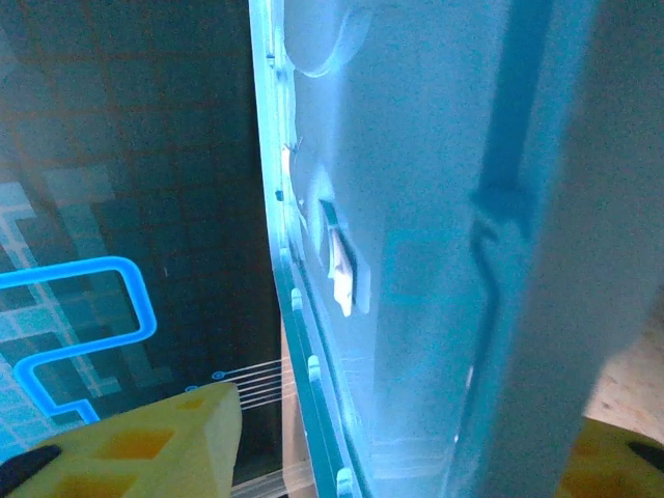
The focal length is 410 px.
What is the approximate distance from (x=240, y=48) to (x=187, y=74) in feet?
0.148

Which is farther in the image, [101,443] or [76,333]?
[76,333]

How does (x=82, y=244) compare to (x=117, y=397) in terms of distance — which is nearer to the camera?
(x=82, y=244)

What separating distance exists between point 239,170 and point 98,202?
124 mm

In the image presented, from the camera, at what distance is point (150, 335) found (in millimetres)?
474

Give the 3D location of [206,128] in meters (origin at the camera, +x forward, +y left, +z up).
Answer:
(0.342, 0.107, 0.106)

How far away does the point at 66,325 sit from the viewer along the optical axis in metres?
0.421

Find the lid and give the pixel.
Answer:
(436, 208)

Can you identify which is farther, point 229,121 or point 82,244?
point 82,244

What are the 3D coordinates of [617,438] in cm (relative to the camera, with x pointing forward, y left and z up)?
(6.4, -4.5, -3.0)

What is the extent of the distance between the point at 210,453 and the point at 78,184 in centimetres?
33.5

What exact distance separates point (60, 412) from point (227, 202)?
1.176 ft

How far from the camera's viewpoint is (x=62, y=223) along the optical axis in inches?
13.77

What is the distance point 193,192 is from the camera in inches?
14.83

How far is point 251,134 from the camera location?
14.16 inches

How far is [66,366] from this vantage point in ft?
1.501

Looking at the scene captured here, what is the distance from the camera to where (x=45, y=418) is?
0.499m

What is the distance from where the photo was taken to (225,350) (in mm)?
542
